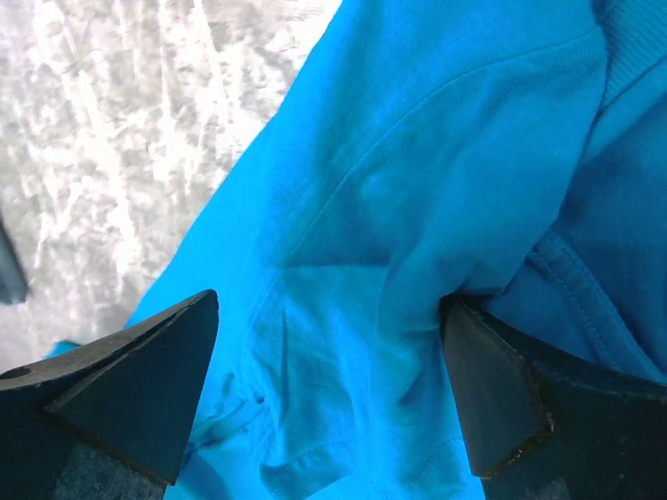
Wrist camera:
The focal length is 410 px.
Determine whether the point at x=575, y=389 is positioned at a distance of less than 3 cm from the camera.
No
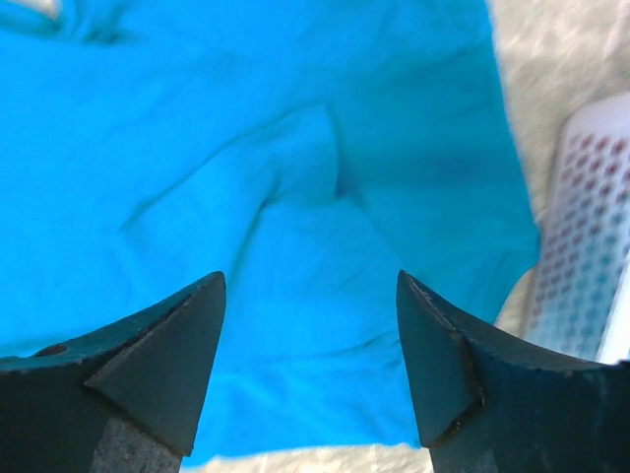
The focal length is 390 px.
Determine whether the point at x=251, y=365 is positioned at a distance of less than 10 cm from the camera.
No
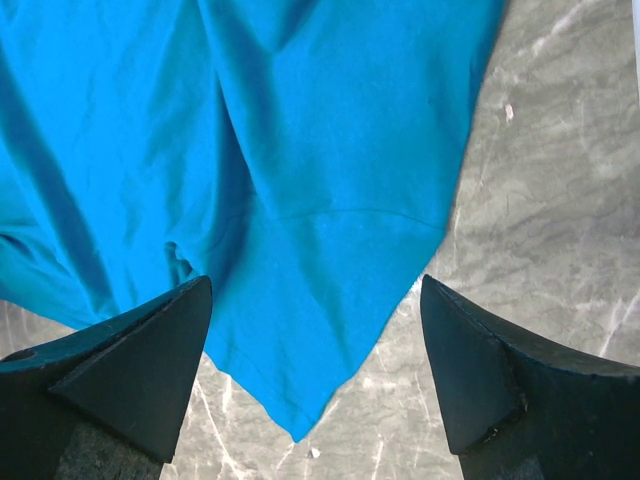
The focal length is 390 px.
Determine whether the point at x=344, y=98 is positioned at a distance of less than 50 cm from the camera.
Yes
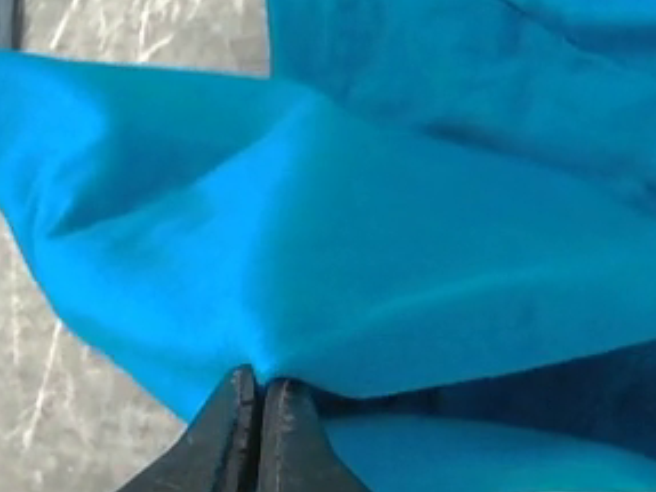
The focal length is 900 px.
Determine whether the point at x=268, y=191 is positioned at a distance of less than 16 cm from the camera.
No
